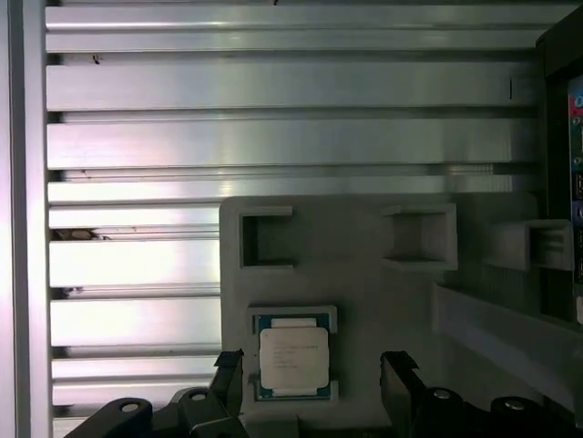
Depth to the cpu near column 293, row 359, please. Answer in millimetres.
Approximately 223 millimetres

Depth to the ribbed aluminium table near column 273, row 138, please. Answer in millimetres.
Approximately 245 millimetres

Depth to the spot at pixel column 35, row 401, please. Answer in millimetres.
Approximately 239 millimetres

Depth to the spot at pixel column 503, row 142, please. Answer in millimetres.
Approximately 249 millimetres

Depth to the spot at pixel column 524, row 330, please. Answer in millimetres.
Approximately 152 millimetres

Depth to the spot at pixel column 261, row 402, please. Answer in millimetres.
Approximately 227 millimetres

